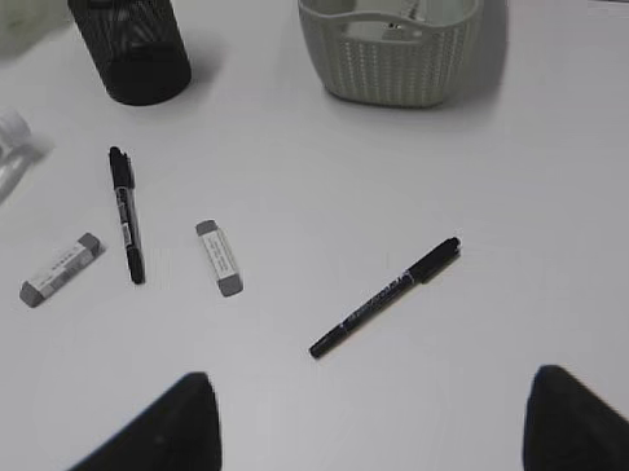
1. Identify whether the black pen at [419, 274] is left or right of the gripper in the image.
right
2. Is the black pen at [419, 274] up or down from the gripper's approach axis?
down
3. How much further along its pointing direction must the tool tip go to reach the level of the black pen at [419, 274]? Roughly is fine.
31 centimeters
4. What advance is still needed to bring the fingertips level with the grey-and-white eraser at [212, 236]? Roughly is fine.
34 centimeters
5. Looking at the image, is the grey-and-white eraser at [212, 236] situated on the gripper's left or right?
left
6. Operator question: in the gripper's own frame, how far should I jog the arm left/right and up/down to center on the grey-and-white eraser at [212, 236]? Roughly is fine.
left 11 centimeters, down 9 centimeters
